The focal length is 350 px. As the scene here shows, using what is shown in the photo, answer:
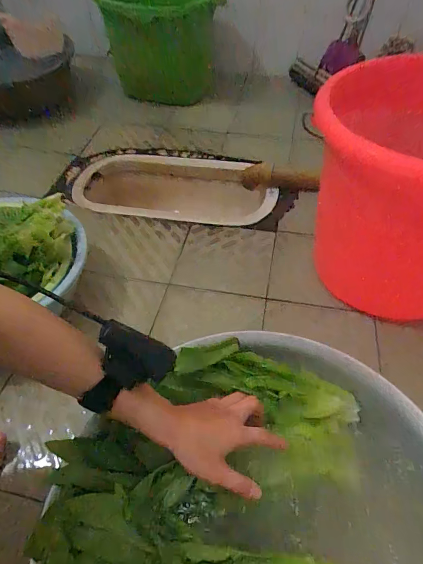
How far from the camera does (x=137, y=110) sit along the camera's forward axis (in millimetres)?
1103

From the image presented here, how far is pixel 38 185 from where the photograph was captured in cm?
108.8

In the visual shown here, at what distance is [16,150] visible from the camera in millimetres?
1040

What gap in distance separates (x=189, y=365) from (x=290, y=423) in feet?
0.48

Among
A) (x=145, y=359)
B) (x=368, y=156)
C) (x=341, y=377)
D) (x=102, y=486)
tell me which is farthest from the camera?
(x=368, y=156)

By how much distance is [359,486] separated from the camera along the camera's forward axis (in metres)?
0.40

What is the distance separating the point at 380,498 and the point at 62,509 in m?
0.34

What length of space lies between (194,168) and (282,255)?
43.1 cm

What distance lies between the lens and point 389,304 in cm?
85.1

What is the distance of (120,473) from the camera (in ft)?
1.27

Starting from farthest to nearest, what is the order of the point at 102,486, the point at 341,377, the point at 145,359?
1. the point at 341,377
2. the point at 102,486
3. the point at 145,359

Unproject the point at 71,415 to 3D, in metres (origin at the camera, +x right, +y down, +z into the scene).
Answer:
(-0.227, 0.216, 0.568)

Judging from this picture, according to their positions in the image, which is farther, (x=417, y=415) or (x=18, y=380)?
(x=18, y=380)

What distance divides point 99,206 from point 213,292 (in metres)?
0.41

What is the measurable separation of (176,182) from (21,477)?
0.86 meters

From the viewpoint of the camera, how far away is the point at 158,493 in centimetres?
38.5

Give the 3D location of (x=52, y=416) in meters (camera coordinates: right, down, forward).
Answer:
(-0.255, 0.216, 0.561)

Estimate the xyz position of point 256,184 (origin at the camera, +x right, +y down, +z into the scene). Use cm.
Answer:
(12.9, -27.9, 100.4)

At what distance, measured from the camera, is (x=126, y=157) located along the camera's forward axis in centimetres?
107.0

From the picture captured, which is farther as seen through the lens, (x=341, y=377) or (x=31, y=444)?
(x=31, y=444)

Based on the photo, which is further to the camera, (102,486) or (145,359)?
(102,486)

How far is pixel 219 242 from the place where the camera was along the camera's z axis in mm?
815

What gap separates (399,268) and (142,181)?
789 millimetres
